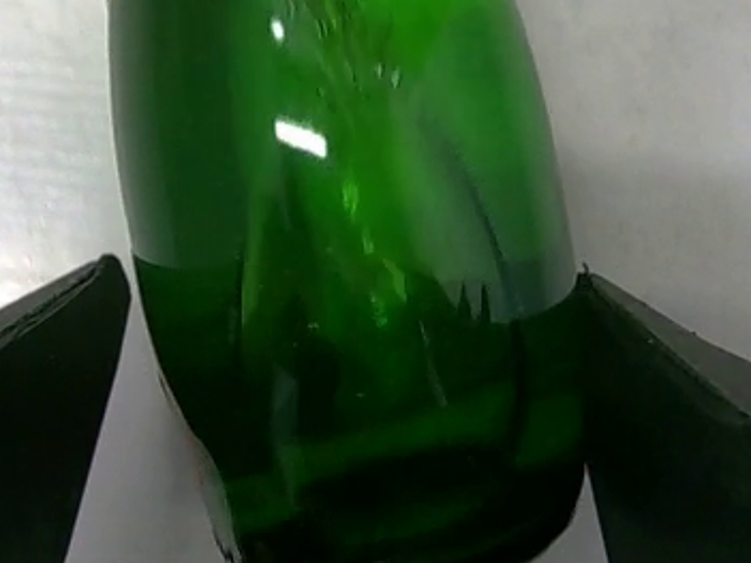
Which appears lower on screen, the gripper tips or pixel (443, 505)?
Pixel (443, 505).
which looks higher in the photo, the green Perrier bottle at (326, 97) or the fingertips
The green Perrier bottle at (326, 97).
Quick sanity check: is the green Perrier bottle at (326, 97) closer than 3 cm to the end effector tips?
No.
